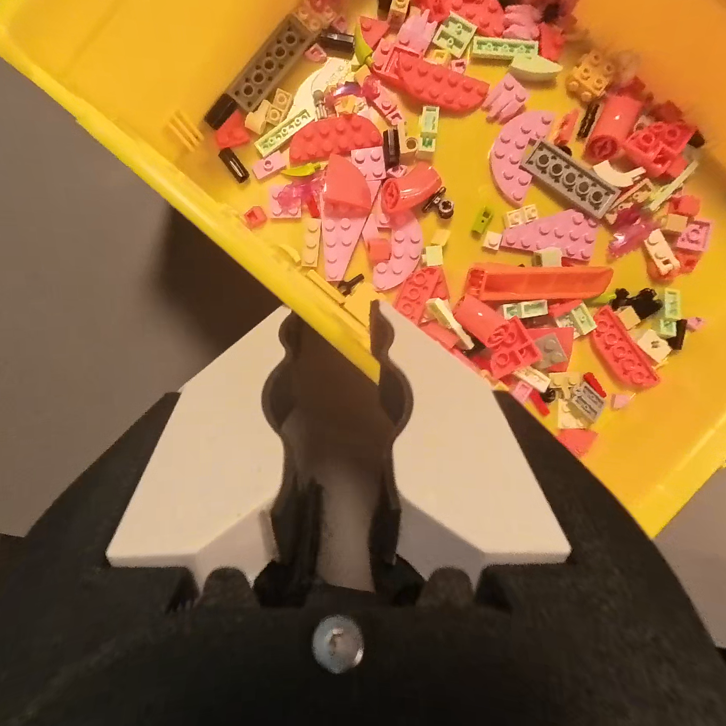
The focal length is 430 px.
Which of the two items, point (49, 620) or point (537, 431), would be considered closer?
point (49, 620)

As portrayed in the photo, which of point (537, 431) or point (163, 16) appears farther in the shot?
point (163, 16)

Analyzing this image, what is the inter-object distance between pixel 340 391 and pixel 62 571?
17.3 centimetres

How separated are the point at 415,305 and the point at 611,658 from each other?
177 mm

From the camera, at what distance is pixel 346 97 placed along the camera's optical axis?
20.7cm

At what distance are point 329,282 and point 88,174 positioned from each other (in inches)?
5.35

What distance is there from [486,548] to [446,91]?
215 millimetres

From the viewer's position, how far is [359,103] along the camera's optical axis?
20.8 centimetres

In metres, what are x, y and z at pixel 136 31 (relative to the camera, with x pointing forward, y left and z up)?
(0.144, 0.080, 0.117)

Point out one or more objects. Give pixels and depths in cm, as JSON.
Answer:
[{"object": "yellow bin", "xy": [141, 23], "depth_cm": 14.3}]

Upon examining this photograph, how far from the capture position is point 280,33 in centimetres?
20.2

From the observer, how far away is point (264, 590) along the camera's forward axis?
0.749ft

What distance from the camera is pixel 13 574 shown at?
59mm

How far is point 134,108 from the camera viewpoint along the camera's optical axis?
16.5cm

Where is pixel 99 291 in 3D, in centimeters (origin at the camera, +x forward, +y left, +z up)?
(21.7, 13.8, 3.8)

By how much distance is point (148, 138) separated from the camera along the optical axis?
180 millimetres

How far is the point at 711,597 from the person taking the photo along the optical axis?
25.4 centimetres

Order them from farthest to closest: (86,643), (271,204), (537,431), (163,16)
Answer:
(271,204) > (163,16) > (537,431) > (86,643)
